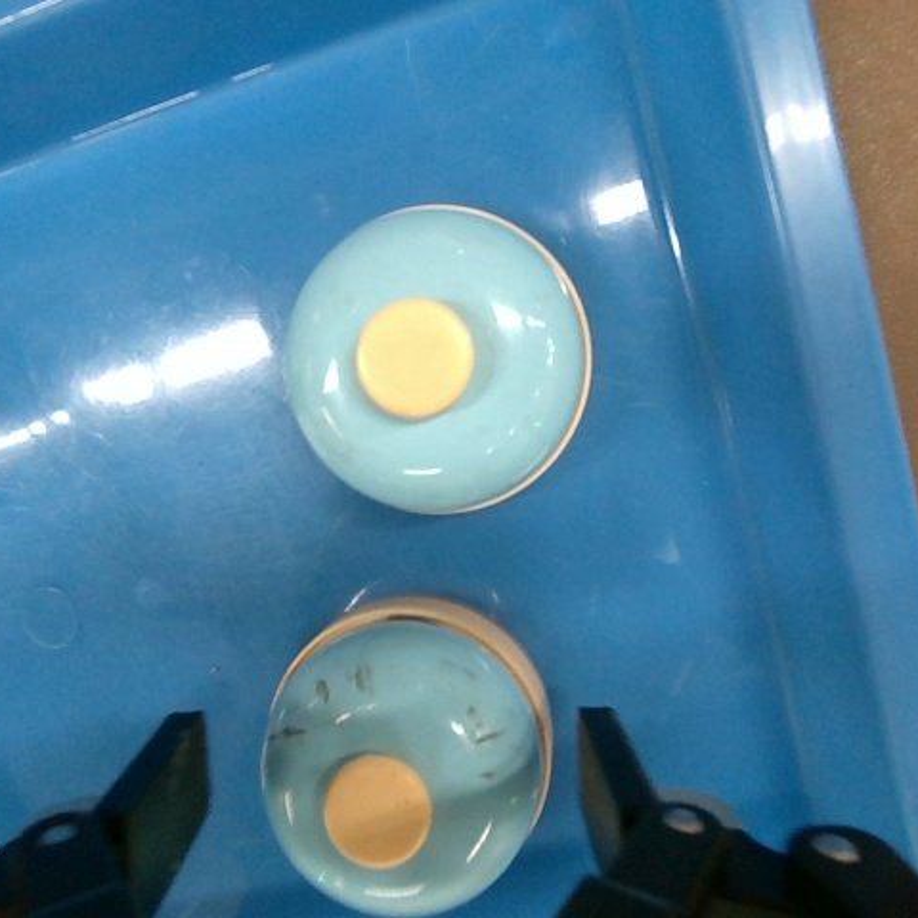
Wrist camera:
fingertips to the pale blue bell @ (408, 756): 2.6 cm
